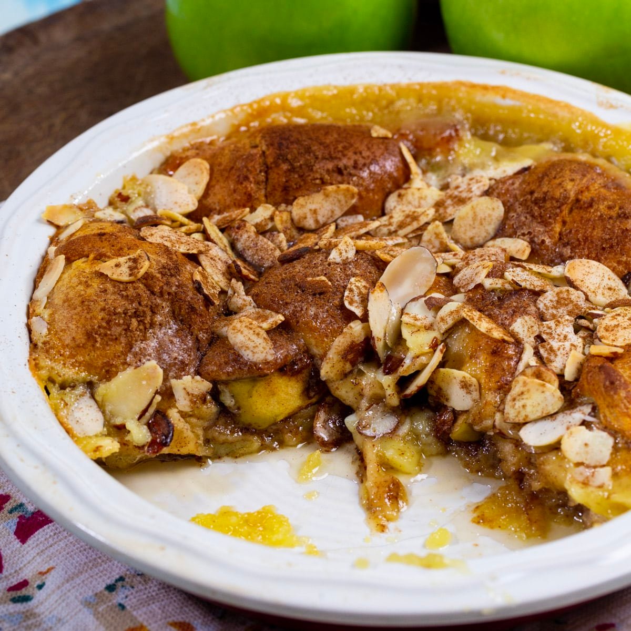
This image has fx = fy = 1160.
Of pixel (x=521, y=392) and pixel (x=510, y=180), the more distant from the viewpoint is pixel (x=510, y=180).
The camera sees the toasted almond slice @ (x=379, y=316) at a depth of 346 mm.
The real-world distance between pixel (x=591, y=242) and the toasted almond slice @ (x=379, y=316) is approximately 75 mm.
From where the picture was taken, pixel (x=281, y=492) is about 344 mm away.
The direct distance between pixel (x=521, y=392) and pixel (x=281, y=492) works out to 78 mm.
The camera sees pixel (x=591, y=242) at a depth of 367 mm.
